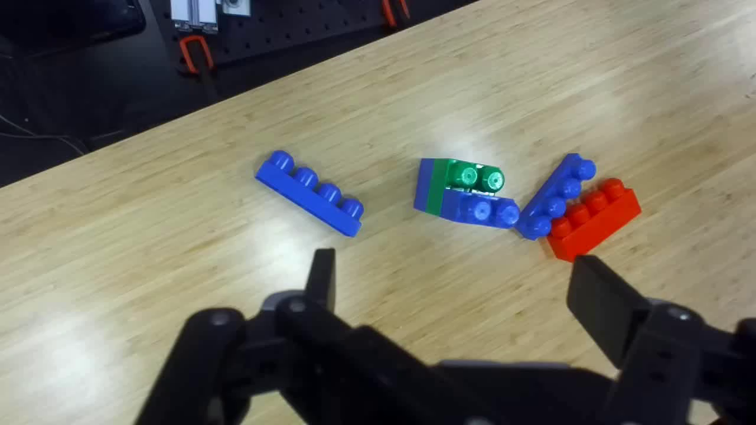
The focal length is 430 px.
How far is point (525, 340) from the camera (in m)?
0.610
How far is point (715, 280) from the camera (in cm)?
70.0
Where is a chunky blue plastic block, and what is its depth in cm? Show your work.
Location: (295, 186)
Edges: (265, 161), (360, 223)
Span in the image = sqrt((360 - 265)^2 + (223 - 161)^2) = 113 px
Actual span ≈ 12.4 cm
Depth = focal length * actual span / span in the image = 430 * 12.4 / 113 = 47.2 cm
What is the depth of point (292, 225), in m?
0.504
